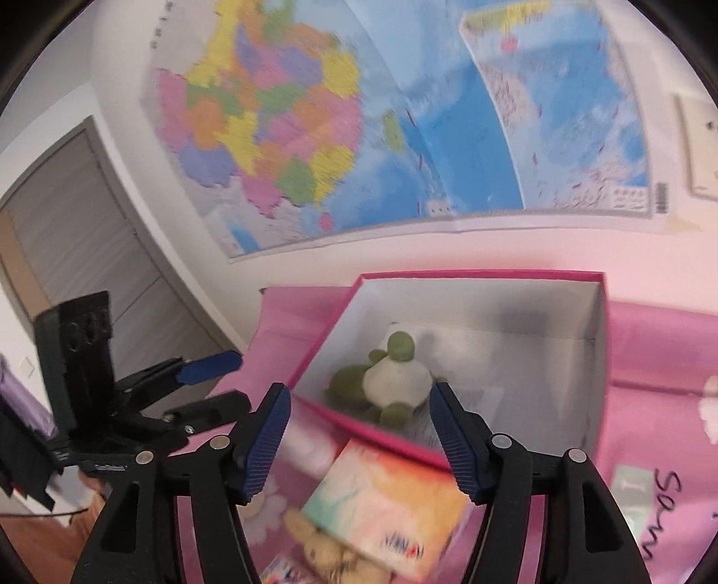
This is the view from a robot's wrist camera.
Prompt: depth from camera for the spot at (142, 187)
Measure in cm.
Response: 88.5 centimetres

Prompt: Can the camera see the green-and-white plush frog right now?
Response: yes

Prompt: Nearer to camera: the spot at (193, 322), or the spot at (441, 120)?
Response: the spot at (441, 120)

